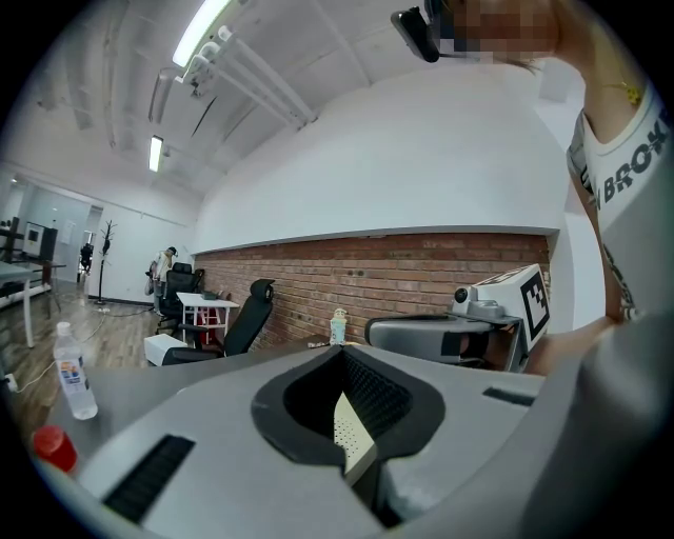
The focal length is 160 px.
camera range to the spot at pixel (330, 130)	1.194 metres
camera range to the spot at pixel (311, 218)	1.092 metres
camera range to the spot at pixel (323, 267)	1.128 metres
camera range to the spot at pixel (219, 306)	1.459 metres
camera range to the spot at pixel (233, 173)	2.361 metres
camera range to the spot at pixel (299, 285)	1.220 metres
